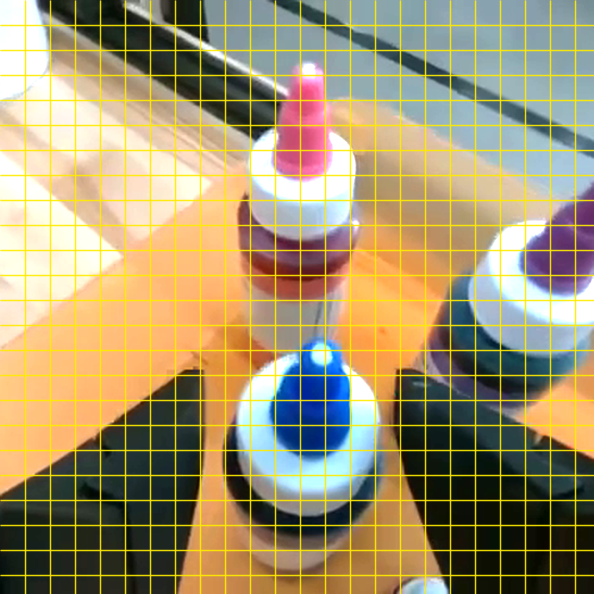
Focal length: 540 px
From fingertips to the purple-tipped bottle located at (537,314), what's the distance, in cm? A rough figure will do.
5
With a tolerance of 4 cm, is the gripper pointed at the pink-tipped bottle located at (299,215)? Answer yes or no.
yes
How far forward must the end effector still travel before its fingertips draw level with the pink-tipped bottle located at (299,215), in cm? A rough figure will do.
3
